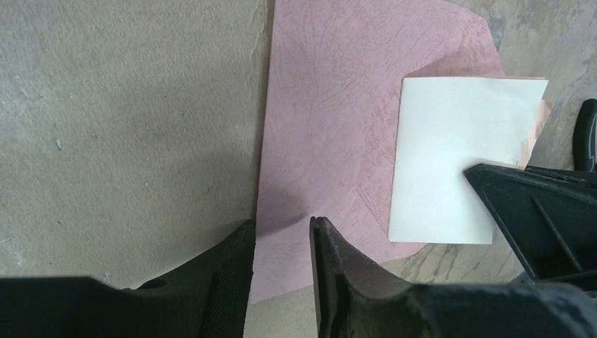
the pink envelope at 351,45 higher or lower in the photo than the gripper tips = higher
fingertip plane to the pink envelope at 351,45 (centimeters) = 6
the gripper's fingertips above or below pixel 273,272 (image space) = above
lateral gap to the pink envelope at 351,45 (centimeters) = 3 right
